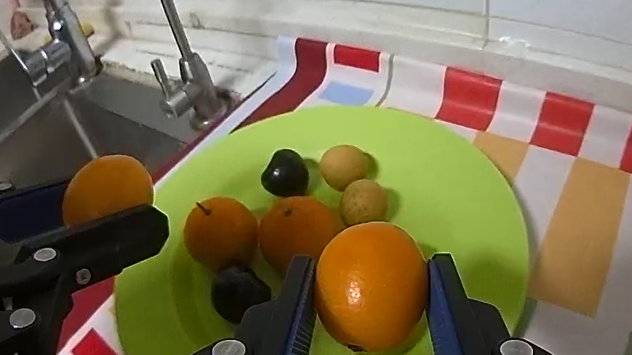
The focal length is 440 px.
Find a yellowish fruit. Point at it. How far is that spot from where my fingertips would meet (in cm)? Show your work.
Where the fingertips would meet: at (375, 270), depth ≈ 12.9 cm
Yellowish fruit: at (346, 164), depth ≈ 24.9 cm
Forward = object depth − fingertip depth = 24.9 − 12.9 = 12.0 cm
Right of the fingertips ≈ -1.5 cm
Down from the fingertips ≈ -2.7 cm
Total distance = √(forward² + right² + down²) = √(12.0² + (-1.5)² + (-2.7)²) = 12.4 cm
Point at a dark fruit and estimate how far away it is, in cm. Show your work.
Pixel: (286, 174)
Edges: (261, 175), (307, 170)
Size in pixels = √((307 − 261)² + (175 − 170)²) = 46 px
Actual size ≈ 2.7 cm
Distance from the camera = focal length × actual size / size in pixels = 440 × 2.7 / 46 = 25.8 cm
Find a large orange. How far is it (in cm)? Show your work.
Pixel: (370, 271)
Edges: (316, 286), (427, 286)
Size in pixels = 427 − 316 = 111 px
Actual size ≈ 2.8 cm
Distance from the camera = focal length × actual size / size in pixels = 440 × 2.8 / 111 = 11.1 cm
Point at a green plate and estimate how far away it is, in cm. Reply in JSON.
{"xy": [450, 197], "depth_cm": 23.5}
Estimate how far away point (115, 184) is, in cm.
13.6
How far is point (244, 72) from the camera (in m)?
0.398
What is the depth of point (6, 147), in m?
0.408
